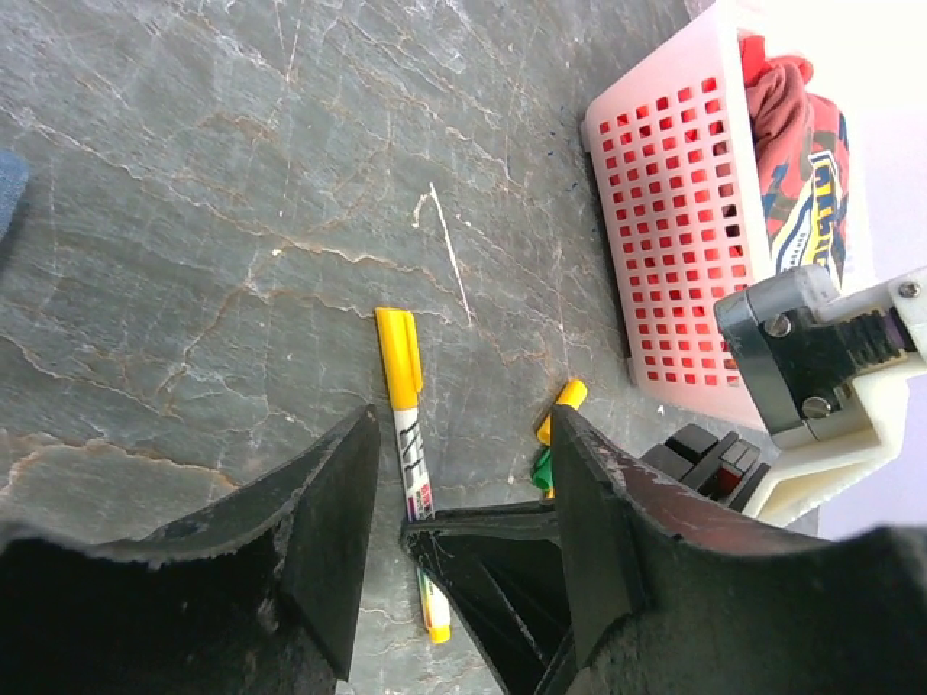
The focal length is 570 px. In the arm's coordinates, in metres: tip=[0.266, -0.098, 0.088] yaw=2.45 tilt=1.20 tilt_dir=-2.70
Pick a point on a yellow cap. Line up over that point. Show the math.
Yellow cap: pixel (394, 322)
Spot straight below the gripper: (301, 420)
Gap right in the picture ≈ 0.036 m
Gap up in the picture ≈ 0.039 m
Picture right, in the arm's axes = (cos(yaw), sin(yaw)) = (cos(2.45), sin(2.45)) = (-0.770, 0.638)
Picture up, in the arm's axes = (-sin(yaw), cos(yaw)) = (-0.638, -0.770)
Move = gap right * picture right + gap up * picture up = 0.036 * (-0.770, 0.638) + 0.039 * (-0.638, -0.770) = (-0.053, -0.007) m
Target = tip + move = (0.266, -0.098) + (-0.053, -0.007) = (0.213, -0.105) m
Length of the move = sqrt((-0.053)^2 + (-0.007)^2) = 0.053 m
Lined up before the move (within 0.02 m)? 0.053 >= 0.02, so no
